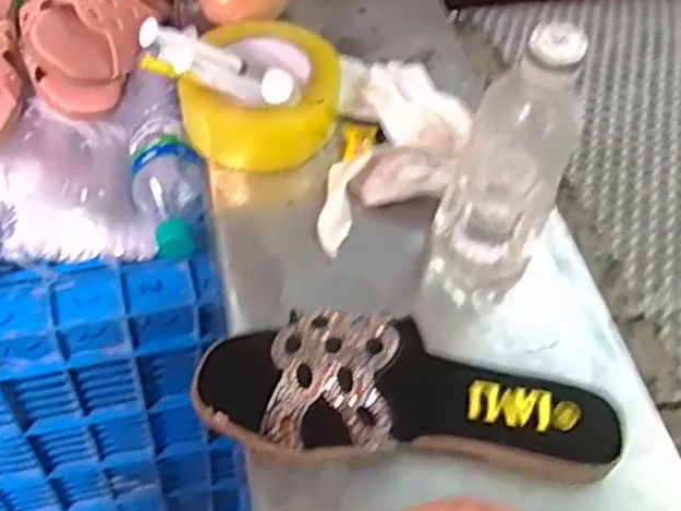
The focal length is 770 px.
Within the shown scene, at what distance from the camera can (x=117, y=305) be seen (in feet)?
2.059

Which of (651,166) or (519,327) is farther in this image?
(651,166)

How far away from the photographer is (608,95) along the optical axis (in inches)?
28.39

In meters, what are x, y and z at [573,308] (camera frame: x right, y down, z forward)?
(0.150, 0.035, 0.522)

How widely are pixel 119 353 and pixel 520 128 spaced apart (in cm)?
38.9

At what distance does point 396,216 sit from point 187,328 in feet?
0.682

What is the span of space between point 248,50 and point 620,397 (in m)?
0.361

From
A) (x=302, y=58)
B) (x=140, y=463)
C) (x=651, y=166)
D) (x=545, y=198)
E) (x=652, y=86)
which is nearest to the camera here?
(x=545, y=198)

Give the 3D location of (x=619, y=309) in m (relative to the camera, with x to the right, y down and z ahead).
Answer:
(0.194, 0.038, 0.569)

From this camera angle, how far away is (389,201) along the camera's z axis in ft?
1.849

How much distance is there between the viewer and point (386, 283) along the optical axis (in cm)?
53.2

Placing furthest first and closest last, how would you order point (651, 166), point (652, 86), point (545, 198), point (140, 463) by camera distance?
1. point (140, 463)
2. point (652, 86)
3. point (651, 166)
4. point (545, 198)

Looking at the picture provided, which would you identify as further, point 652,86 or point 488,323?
point 652,86

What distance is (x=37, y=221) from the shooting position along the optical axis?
642 mm

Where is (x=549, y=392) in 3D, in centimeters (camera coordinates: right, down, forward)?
(12.1, 8.0, 46.7)

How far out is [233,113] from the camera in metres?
0.560

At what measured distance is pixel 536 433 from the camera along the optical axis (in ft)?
1.482

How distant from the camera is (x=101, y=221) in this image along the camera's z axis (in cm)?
65.0

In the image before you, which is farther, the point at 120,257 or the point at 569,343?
the point at 120,257

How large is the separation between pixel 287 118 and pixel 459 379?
22.4cm

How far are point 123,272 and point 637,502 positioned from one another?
41.3 cm

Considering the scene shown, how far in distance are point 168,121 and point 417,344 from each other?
31.1cm

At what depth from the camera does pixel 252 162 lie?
0.589 metres
